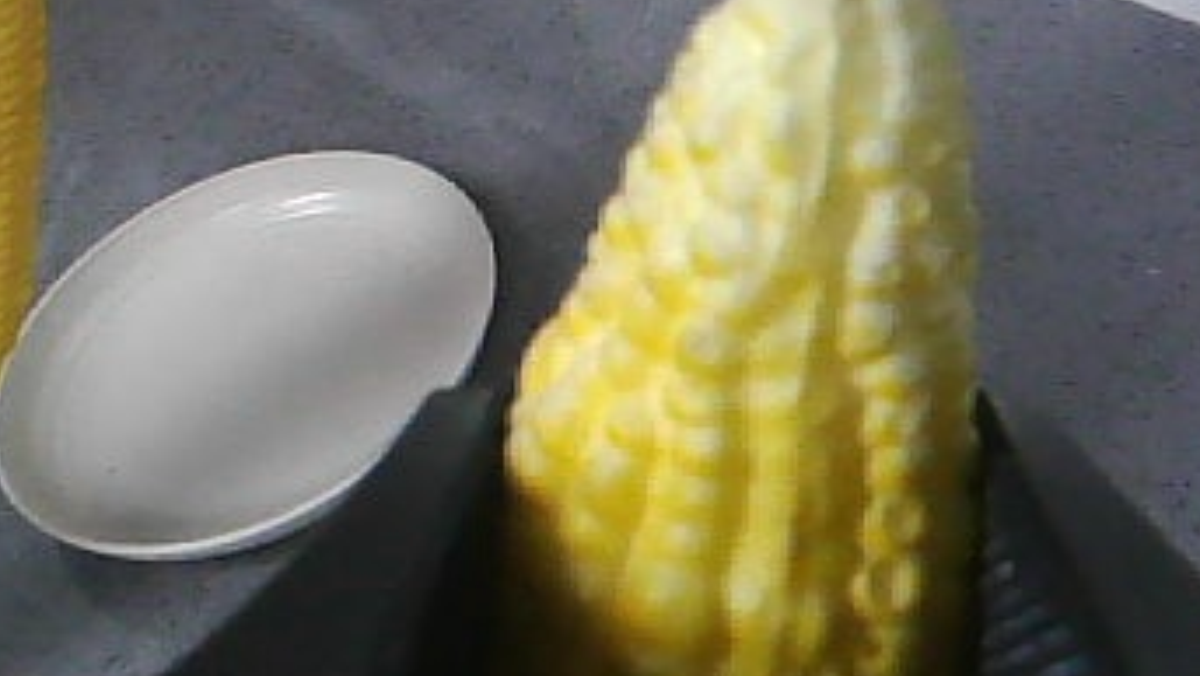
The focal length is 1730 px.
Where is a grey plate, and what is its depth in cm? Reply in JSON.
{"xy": [250, 341], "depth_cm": 69.3}
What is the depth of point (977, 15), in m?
0.737
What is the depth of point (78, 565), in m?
0.628
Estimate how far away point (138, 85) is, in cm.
85.6
